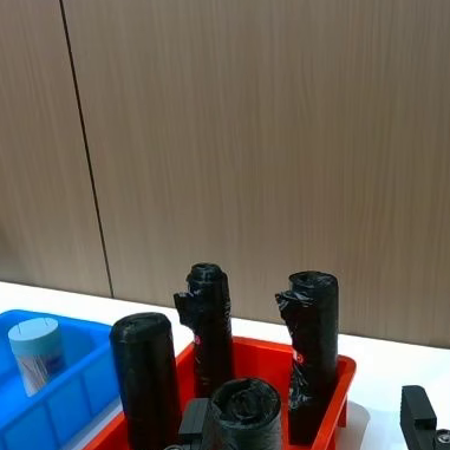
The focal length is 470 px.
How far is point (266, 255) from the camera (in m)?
0.645
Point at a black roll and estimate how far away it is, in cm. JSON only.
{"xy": [141, 337], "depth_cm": 33.5}
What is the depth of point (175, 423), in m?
0.370
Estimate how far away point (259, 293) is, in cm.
67.1
